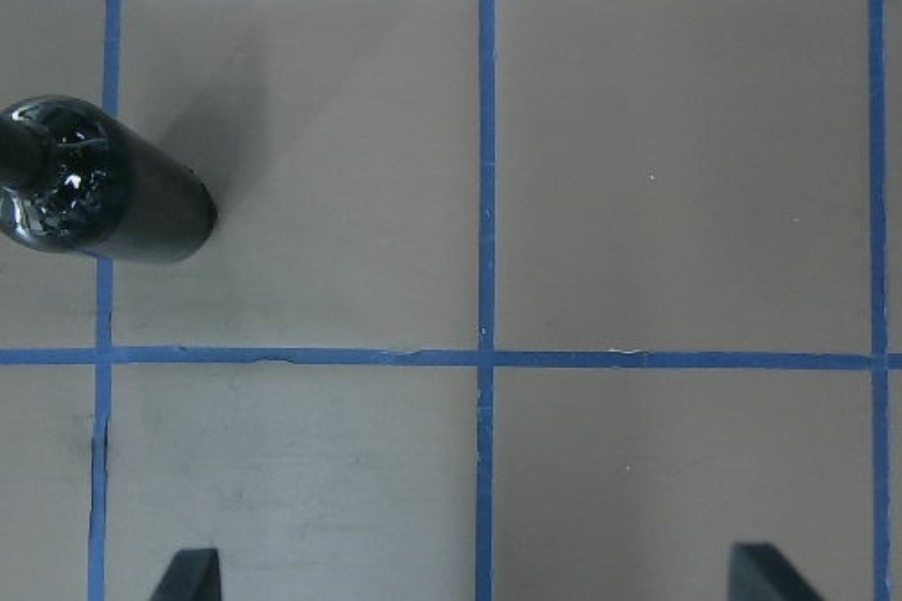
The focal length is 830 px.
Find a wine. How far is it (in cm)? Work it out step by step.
Position in the image: (79, 185)
Edge pixels: (43, 252), (59, 96)
Size in the image = √((59 − 43)² + (252 − 96)²) = 157 px
True size ≈ 6.8 cm
Distance from the camera = focal length × true size / size in the image = 830 × 6.8 / 157 = 35.9 cm
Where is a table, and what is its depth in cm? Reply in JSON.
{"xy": [669, 178], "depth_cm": 51.8}
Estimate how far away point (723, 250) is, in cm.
51.4
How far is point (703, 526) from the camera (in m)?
0.505
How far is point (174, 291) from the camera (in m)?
0.525
